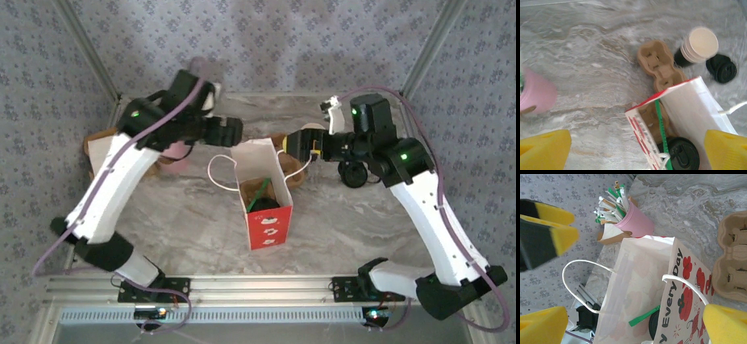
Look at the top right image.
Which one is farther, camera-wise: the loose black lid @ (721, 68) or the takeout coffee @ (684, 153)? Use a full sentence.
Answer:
Between the loose black lid @ (721, 68) and the takeout coffee @ (684, 153), the more distant from the lens is the loose black lid.
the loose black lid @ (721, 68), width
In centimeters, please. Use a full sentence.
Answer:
The estimated width of the loose black lid @ (721, 68) is 8.1 cm.
